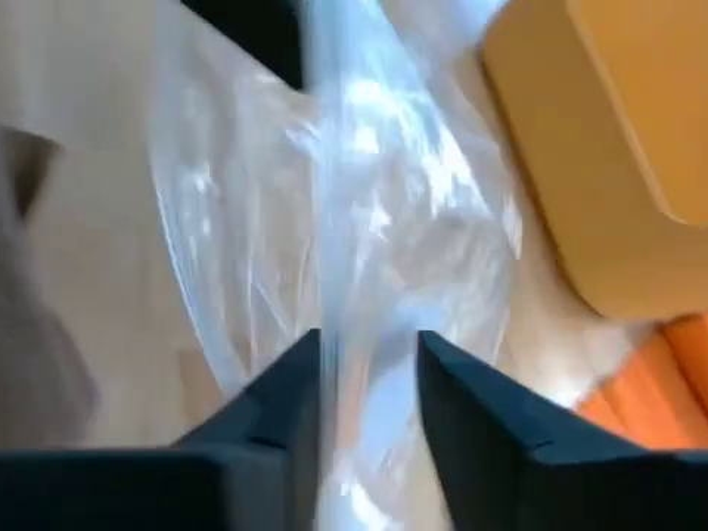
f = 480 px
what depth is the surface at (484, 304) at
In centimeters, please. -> Maybe 26.3 cm.
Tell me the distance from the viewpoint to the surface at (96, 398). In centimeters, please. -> About 15.8 cm.
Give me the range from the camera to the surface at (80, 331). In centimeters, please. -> It's about 16.3 cm away.
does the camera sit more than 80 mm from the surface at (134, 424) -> Yes.
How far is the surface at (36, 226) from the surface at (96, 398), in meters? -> 0.066 m
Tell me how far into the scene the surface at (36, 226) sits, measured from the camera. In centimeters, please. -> Approximately 16.7 cm.
